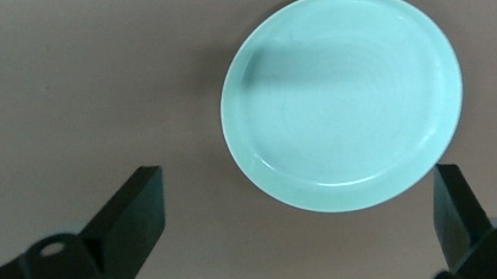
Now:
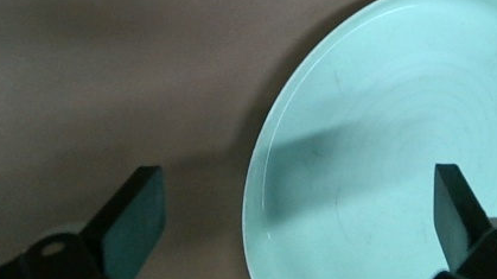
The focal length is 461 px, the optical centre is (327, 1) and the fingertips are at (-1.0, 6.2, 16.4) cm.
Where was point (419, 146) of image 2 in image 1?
[341, 86]
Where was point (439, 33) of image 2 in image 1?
[365, 21]
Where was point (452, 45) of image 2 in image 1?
[373, 30]
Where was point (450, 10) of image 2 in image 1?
[374, 8]
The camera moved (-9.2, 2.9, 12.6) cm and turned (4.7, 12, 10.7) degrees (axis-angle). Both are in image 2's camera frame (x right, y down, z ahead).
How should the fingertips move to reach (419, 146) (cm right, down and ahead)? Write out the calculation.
Match in image 1: (341, 86)
Lens distortion: small
Corrected for the turn = (341, 86) rotated by (-4.7, -12, -10.7) degrees = (263, 132)
Shift in x = 263 - 419 = -156 px
Pixels from centre = 263 - 327 = -64 px
Depth = (focal length * move right - pixels from centre * move ahead) / shift = (461 * (-9.2) - (-64) * 12.6) / (-156) = (-4241.2 - (-806.4)) / (-156) = -3434.8 / (-156) = 22.0 cm
Right of the camera = (x - centre x) * depth / focal length = (419 - 327) * 22.0 / 461 = 4.4 cm
Down from the camera = (y - centre y) * depth / focal length = (146 - 1) * 22.0 / 461 = 6.9 cm
From the fingertips = (right, down, depth) - fingertips = (4.4, 6.9, 22.0) - (-1.0, 6.2, 16.4) = (5.4, 0.7, 5.6) cm
Would the fingertips close on that exact spot? no
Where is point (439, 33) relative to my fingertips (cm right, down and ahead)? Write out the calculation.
Match in image 1: (365, 21)
Lens distortion: small
Corrected for the turn = (365, 21) rotated by (-4.7, -12, -10.7) degrees = (275, 61)
Shift in x = 275 - 439 = -164 px
Pixels from centre = 275 - 327 = -52 px
Depth = (focal length * move right - pixels from centre * move ahead) / shift = (461 * (-9.2) - (-52) * 12.6) / (-164) = (-4241.2 - (-655.2)) / (-164) = -3586 / (-164) = 21.9 cm
Right of the camera = (x - centre x) * depth / focal length = (439 - 327) * 21.9 / 461 = 5.3 cm
Down from the camera = (y - centre y) * depth / focal length = (33 - 1) * 21.9 / 461 = 1.5 cm
From the fingertips = (right, down, depth) - fingertips = (5.3, 1.5, 21.9) - (-1.0, 6.2, 16.4) = (6.3, -4.7, 5.5) cm
Would the fingertips close on that exact spot? no
